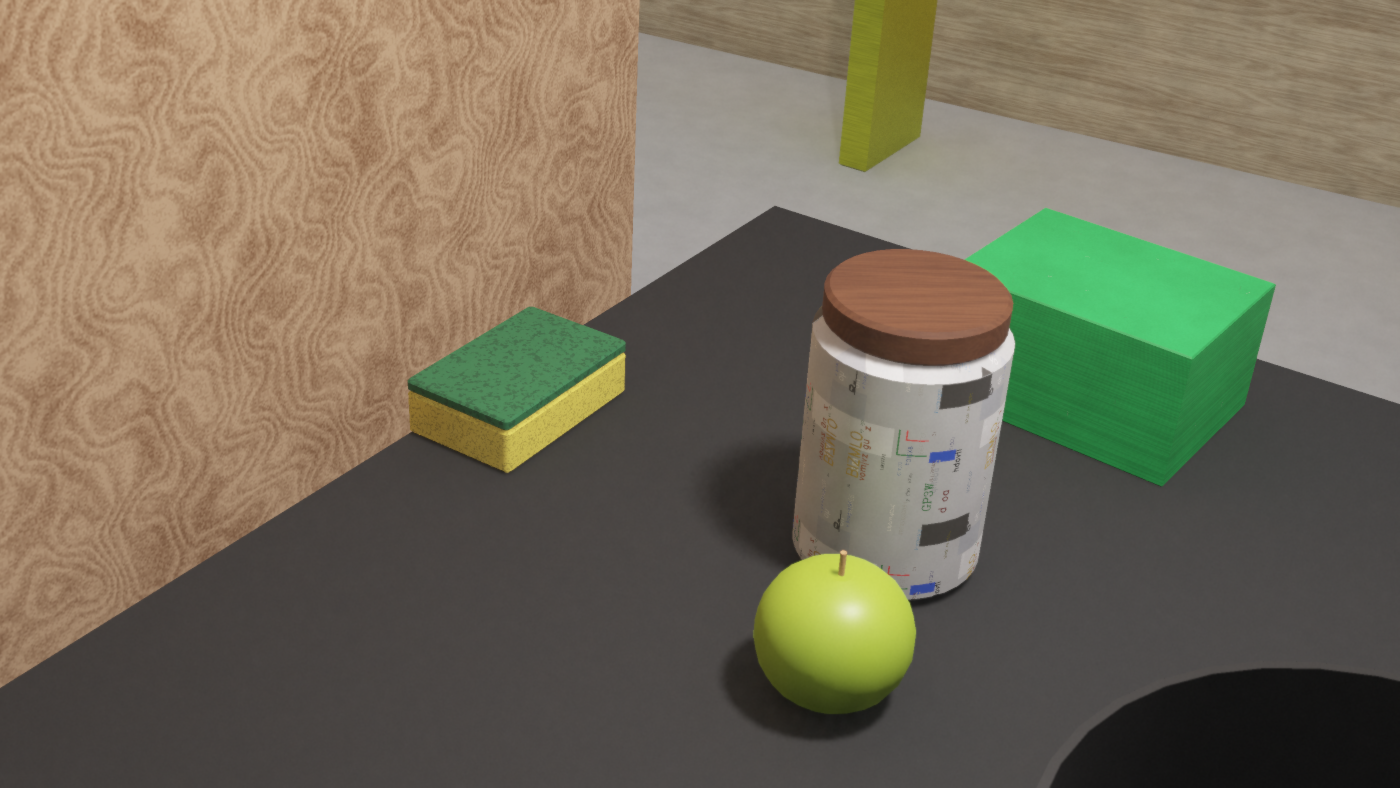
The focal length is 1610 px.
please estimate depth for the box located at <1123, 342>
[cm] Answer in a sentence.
Relative to the camera, the box located at <1123, 342> sits at a depth of 75.1 cm.
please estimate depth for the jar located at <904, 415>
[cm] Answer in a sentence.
Relative to the camera, the jar located at <904, 415> sits at a depth of 63.0 cm.
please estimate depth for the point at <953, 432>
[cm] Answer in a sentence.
Relative to the camera, the point at <953, 432> sits at a depth of 63.7 cm.
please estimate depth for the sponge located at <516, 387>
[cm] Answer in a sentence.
Relative to the camera, the sponge located at <516, 387> sits at a depth of 76.2 cm.
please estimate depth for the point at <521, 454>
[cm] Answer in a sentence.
Relative to the camera, the point at <521, 454> sits at a depth of 75.5 cm.
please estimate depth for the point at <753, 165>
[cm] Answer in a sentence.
Relative to the camera, the point at <753, 165> sits at a depth of 274.3 cm.
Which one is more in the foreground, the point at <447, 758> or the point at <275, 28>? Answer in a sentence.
Between the point at <447, 758> and the point at <275, 28>, the one more in the foreground is the point at <447, 758>.
